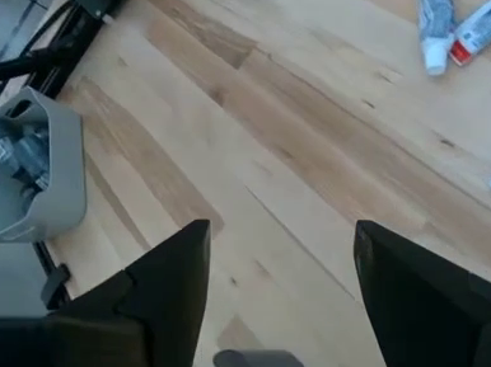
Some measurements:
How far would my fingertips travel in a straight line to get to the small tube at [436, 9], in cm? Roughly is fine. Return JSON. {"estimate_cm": 32}
